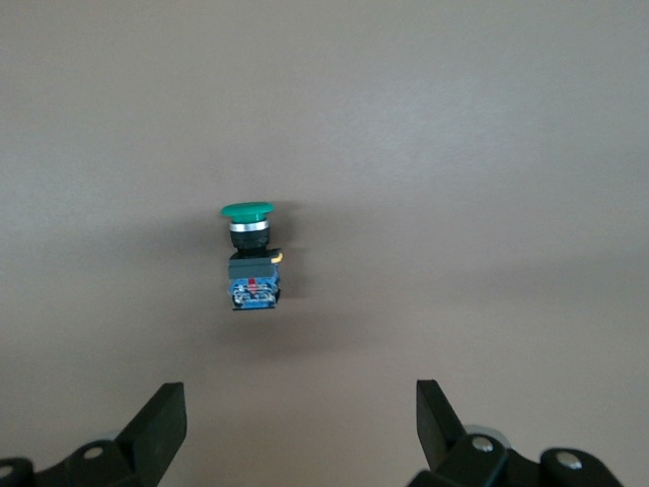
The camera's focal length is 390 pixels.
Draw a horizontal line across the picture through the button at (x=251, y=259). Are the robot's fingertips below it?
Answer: Yes.
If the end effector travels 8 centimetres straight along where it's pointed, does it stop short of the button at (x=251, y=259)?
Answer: yes
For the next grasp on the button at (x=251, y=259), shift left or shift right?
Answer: From what I can see, left.
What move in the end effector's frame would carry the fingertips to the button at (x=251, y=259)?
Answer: You'd move 4.2 centimetres left, 3.5 centimetres up and 12.7 centimetres forward.
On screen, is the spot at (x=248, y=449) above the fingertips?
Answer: No.
